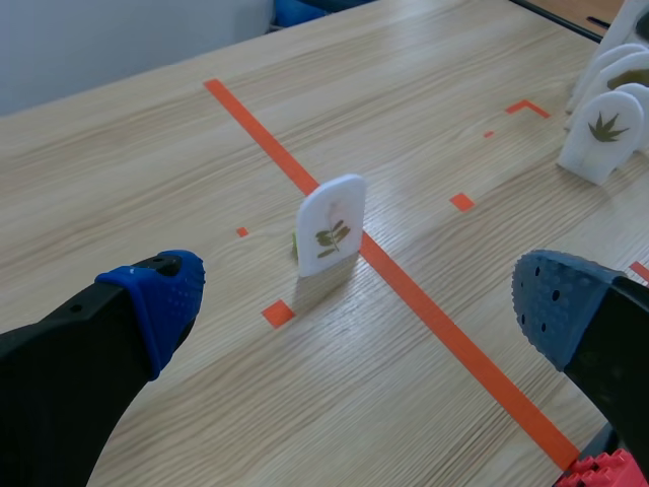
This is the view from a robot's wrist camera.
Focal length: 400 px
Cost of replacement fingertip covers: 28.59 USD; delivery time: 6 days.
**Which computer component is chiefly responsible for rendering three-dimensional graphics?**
The graphics processing unit (GPU)

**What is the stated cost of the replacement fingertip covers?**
The replacement fingertip covers cost 28.59 USD.

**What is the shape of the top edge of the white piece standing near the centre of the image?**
Rounded

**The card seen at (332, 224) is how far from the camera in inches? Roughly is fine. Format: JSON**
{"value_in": 12}

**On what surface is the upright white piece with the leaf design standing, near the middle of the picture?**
It is standing on a light wood-grain tabletop.

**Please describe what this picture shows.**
Two gripper fingers with blue tips reach over a wooden table marked with orange tape, where a white piece bearing a leaf design stands near the centre and similar pieces are gathered at the upper right.

